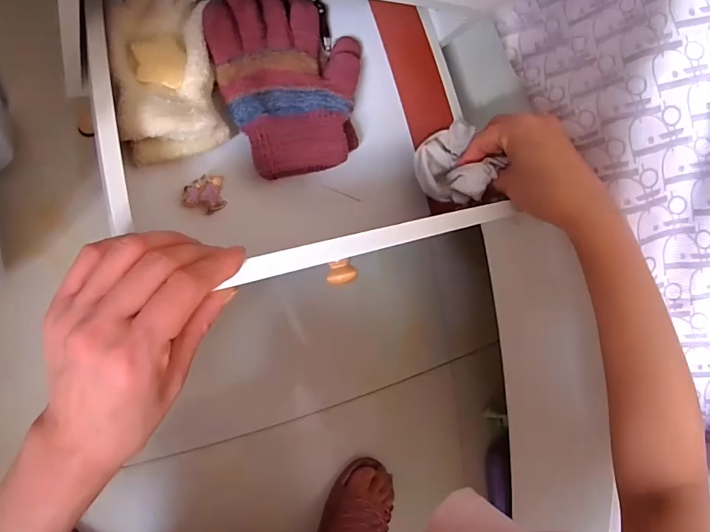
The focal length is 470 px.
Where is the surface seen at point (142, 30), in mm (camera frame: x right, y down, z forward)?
(-150, -173, 282)

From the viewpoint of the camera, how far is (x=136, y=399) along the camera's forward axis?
0.575 feet

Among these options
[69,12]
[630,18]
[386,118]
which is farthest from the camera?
[386,118]

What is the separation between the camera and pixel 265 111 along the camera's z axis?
1.085 ft

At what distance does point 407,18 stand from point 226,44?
176 millimetres

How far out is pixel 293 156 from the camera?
13.03 inches

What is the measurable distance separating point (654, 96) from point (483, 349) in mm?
470

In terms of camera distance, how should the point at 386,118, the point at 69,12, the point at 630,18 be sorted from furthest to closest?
the point at 386,118 → the point at 630,18 → the point at 69,12

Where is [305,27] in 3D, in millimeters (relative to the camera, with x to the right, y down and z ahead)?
(-37, -203, 360)

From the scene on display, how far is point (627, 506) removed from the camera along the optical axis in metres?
0.26

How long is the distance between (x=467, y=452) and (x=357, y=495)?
0.692 ft

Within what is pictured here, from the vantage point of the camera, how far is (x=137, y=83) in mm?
275

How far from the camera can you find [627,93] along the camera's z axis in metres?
0.27

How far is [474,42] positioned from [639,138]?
0.720 ft

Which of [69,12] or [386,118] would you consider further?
[386,118]

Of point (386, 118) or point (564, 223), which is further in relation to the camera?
point (386, 118)

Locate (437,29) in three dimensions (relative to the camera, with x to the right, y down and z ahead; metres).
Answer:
(0.080, -0.211, 0.378)

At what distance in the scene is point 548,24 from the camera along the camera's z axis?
1.056 ft

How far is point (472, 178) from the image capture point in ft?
1.10

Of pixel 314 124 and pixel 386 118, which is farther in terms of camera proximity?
pixel 386 118

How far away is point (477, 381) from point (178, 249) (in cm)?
55.0

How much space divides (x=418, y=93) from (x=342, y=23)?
0.331 ft

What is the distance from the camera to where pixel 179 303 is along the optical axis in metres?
0.18
